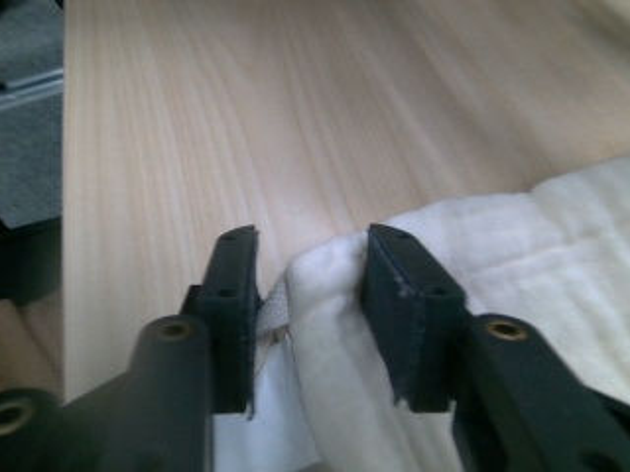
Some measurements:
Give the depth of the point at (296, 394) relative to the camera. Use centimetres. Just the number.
8.6
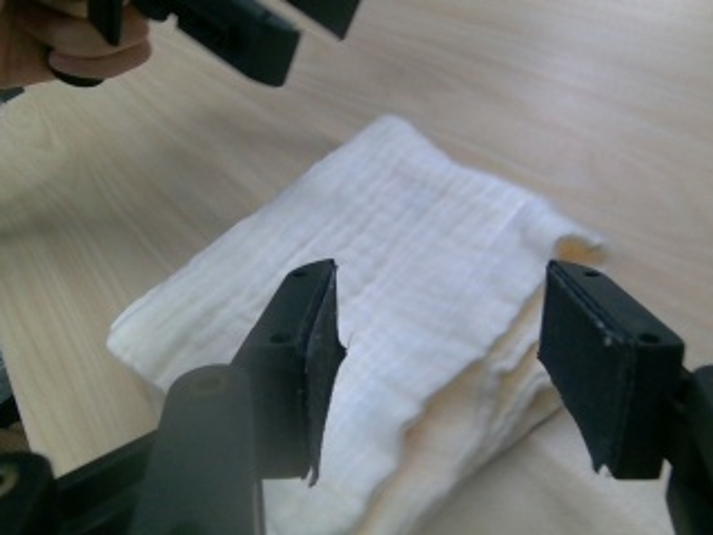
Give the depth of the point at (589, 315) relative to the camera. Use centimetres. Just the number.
7.6
